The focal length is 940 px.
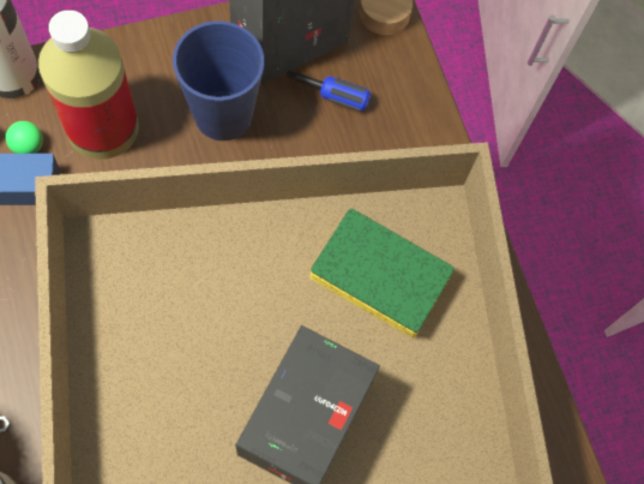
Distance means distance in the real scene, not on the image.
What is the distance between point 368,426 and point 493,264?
182 mm

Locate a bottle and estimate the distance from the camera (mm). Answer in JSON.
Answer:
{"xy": [89, 87], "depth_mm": 797}

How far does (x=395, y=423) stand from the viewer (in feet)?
2.722

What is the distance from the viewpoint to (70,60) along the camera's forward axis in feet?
2.562

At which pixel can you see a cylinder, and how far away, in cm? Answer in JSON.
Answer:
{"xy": [385, 6], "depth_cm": 96.6}

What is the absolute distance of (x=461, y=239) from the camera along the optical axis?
35.34 inches

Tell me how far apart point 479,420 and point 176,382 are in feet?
0.893

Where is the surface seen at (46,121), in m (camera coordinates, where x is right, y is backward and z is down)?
(-0.266, -0.920, -0.115)

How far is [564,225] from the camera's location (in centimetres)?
194.8

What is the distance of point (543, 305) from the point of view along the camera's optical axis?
1.881 m

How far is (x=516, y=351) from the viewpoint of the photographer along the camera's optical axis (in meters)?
0.788

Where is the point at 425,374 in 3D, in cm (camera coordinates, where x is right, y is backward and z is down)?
(9.4, -84.8, 12.0)

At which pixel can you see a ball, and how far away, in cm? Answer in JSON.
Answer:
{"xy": [24, 138], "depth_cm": 87.9}

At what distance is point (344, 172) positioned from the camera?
0.860m

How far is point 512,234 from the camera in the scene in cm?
193.4
